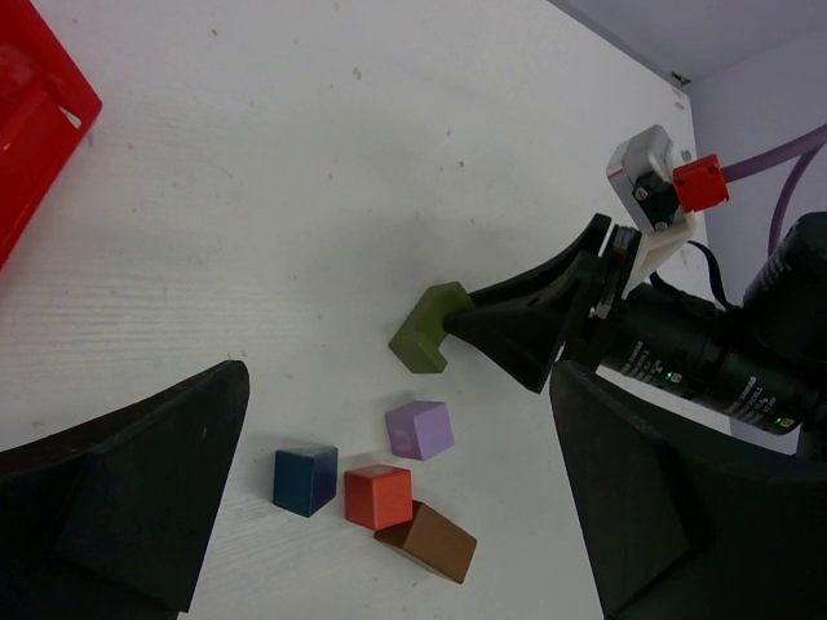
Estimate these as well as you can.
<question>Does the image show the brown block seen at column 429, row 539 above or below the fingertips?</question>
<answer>Below.</answer>
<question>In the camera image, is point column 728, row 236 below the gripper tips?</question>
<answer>No.</answer>
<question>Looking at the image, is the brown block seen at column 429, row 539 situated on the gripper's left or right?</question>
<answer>right</answer>
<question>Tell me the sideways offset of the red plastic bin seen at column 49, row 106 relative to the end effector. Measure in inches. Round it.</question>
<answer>left: 5</answer>
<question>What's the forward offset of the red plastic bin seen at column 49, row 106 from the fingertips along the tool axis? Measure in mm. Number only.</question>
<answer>109</answer>
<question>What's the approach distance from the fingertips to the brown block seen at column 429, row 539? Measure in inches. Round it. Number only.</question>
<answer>1</answer>
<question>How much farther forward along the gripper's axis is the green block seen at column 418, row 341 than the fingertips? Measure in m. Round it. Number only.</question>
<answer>0.12</answer>
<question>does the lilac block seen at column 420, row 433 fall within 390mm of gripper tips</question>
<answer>Yes.</answer>
